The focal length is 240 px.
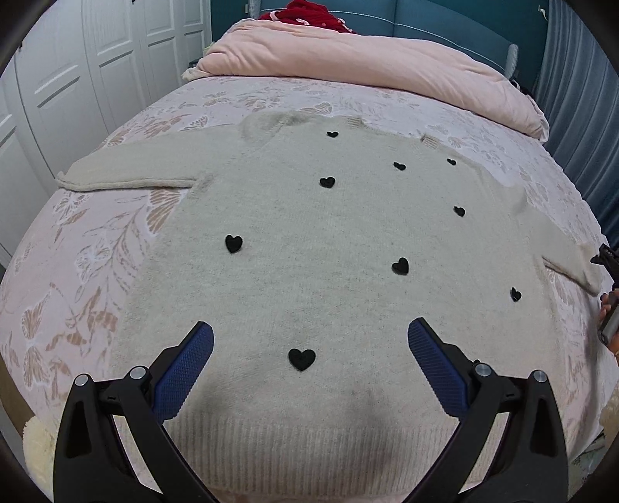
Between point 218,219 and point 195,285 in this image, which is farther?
point 218,219

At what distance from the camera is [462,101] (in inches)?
27.31

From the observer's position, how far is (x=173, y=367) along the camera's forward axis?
0.073 metres

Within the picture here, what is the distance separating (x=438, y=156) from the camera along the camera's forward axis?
0.372m

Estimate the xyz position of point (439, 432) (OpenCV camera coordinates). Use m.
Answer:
(0.106, 0.146, 0.128)

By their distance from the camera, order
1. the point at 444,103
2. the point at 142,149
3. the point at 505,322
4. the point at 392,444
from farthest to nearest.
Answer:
the point at 444,103 → the point at 142,149 → the point at 505,322 → the point at 392,444

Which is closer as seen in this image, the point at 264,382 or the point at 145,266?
the point at 264,382

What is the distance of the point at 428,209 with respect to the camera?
27.7 centimetres

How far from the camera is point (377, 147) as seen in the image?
0.364m

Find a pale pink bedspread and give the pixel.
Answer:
(88, 256)

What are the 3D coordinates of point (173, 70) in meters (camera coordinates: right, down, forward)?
(-0.938, -1.260, 1.093)

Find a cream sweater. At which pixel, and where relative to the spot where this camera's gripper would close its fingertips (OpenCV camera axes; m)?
(328, 240), offset (0.020, -0.046, 0.105)

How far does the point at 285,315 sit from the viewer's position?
0.188 m

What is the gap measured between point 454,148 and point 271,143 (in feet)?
1.343

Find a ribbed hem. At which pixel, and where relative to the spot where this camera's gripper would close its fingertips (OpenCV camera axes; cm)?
(309, 440), offset (0.1, 9.9, -0.1)

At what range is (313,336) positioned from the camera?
0.179m

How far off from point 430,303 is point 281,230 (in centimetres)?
16.4

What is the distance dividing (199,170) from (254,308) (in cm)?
23.6

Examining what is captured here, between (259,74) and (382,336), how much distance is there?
87.7 cm

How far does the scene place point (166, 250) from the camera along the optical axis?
0.219m
